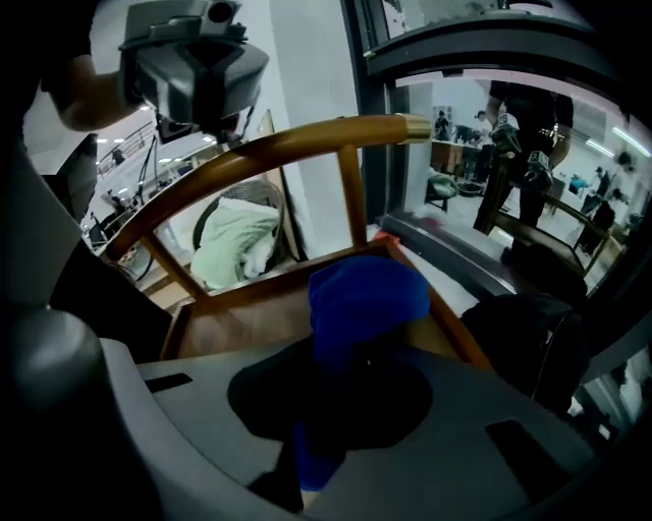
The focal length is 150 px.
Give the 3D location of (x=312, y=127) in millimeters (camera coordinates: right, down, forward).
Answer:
(-16, -101, 97)

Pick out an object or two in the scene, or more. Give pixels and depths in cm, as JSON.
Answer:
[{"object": "blue cloth", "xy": [367, 300], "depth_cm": 9.7}, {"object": "back rail", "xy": [256, 154], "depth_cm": 9.6}, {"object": "seat", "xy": [246, 331], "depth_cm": 13.4}]

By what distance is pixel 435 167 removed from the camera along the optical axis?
2.536 metres

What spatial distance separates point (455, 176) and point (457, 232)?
128.23 inches

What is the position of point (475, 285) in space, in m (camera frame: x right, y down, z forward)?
(0.438, 0.081, 0.370)

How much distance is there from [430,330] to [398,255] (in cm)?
7.7

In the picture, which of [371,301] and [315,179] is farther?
[315,179]

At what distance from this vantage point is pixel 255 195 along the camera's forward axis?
28.18 inches

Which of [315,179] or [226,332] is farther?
[315,179]

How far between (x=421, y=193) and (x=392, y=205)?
285 millimetres

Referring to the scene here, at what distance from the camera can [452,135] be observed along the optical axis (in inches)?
91.75

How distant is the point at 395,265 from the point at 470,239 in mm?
707

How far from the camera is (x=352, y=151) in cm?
11.4

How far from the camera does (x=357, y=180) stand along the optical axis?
0.438 feet

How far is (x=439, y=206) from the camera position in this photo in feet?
3.434

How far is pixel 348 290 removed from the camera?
0.102 metres

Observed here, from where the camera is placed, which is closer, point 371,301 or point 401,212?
point 371,301

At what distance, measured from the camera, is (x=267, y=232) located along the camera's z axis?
0.665 metres
